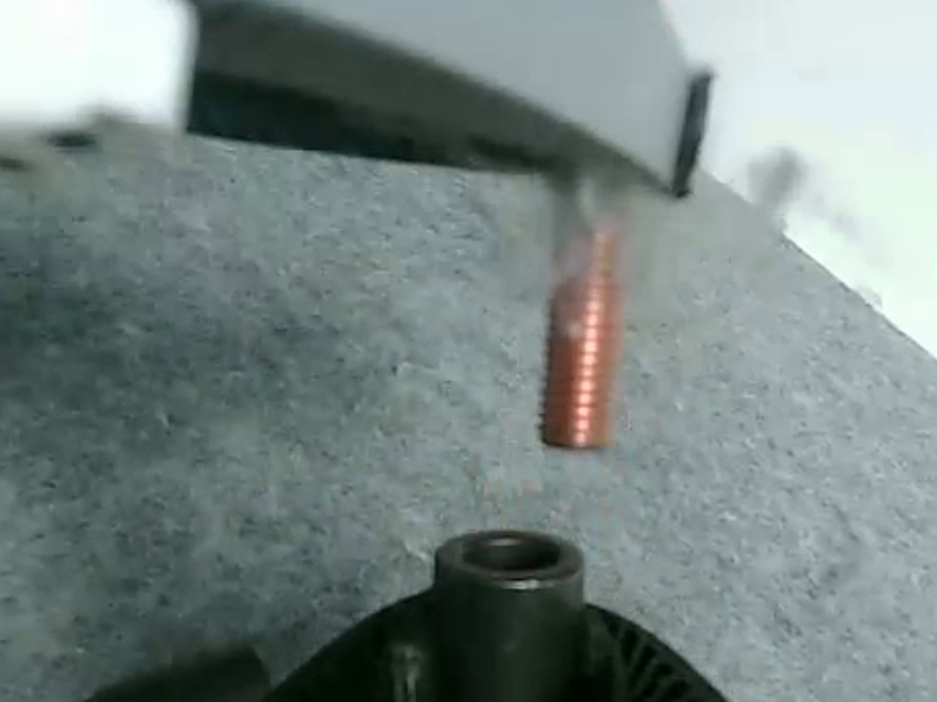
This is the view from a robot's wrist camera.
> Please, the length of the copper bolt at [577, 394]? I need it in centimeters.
Maybe 2.5 cm.
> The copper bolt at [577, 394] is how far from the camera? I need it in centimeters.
10.8 cm.
